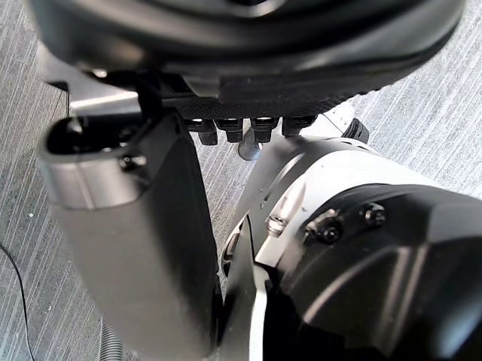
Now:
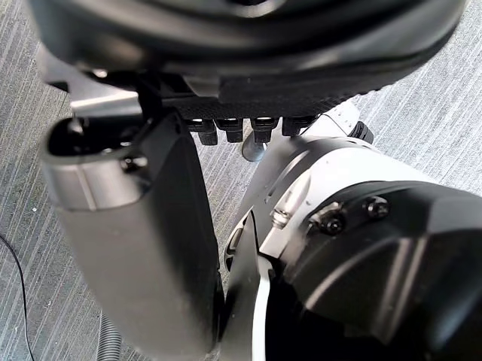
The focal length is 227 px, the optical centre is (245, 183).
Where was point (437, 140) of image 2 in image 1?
[433, 134]
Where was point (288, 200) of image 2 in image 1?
[283, 206]
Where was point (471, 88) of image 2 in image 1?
[466, 81]
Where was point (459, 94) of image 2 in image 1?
[454, 87]
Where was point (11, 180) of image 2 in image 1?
[6, 185]
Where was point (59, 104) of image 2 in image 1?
[52, 108]
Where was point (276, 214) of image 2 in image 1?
[271, 222]
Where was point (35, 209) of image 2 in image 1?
[31, 214]
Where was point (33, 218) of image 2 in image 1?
[30, 224]
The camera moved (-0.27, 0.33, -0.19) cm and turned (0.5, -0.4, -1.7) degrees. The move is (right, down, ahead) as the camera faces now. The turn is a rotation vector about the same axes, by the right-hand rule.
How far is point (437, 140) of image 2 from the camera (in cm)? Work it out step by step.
Match in image 1: (433, 134)
Lens distortion: small
With the camera's turn undone = (433, 134) rotated by (-0.5, 0.4, 1.7) degrees = (437, 141)
Parallax in y = 141 − 140 = 1 px, too small to triangulate
Depth by eye ≈ 54.7 cm
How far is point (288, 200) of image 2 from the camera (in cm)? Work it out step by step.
Match in image 1: (283, 206)
Lens distortion: small
With the camera's turn undone = (283, 206) rotated by (-0.5, 0.4, 1.7) degrees = (284, 209)
Parallax in y = 209 − 200 = 9 px, too small to triangulate
Depth by eye ≈ 11.9 cm
